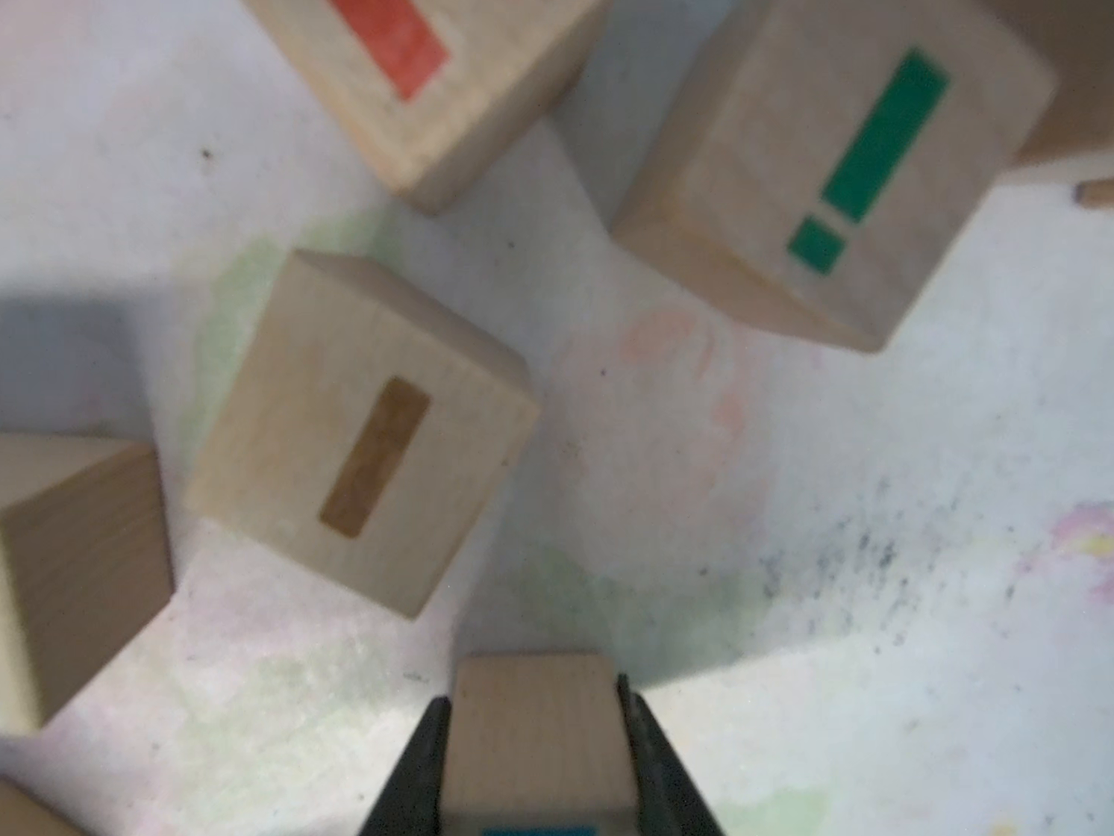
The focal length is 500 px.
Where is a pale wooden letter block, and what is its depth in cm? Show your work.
Location: (540, 780)
Opposite edges: (445, 757), (631, 757)
Apparent size = 631 − 445 = 186 px
Actual size ≈ 2.8 cm
Distance from the camera = focal length × actual size / apparent size = 500 × 2.8 / 186 = 7.5 cm
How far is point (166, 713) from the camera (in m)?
0.098
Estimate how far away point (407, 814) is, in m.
0.066
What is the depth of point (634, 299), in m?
0.082
